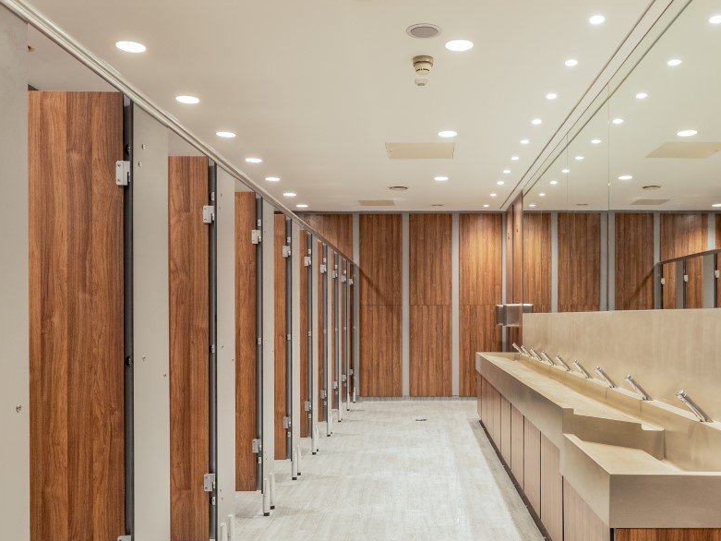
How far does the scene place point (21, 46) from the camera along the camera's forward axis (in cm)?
212

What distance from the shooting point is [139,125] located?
2.96 m

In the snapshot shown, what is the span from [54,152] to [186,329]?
49.6 inches

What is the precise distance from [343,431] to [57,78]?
15.2 ft

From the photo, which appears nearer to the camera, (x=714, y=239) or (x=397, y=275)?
(x=714, y=239)

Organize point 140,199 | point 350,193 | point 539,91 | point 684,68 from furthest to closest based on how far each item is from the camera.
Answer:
point 350,193, point 539,91, point 684,68, point 140,199

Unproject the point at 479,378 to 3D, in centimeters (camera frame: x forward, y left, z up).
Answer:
(862, -140, -127)

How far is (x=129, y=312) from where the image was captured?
286 centimetres

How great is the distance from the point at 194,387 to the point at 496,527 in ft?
6.42

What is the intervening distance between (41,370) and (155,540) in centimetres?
79

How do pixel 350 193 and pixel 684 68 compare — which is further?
pixel 350 193

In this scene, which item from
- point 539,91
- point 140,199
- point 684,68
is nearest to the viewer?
point 140,199

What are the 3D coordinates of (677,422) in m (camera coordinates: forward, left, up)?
(3.40, -1.51, -0.72)

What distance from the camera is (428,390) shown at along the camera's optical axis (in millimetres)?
11615

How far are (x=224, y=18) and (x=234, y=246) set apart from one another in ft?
3.98

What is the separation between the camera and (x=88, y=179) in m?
2.97

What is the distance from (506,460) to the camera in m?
6.06

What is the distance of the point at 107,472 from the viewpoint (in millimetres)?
2901

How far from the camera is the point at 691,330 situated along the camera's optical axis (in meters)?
3.43

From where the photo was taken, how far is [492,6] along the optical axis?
13.0ft

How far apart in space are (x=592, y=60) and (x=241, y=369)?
2947mm

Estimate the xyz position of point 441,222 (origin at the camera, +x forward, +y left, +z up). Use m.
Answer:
(11.72, -1.29, 0.72)

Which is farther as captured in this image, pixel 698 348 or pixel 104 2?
pixel 104 2
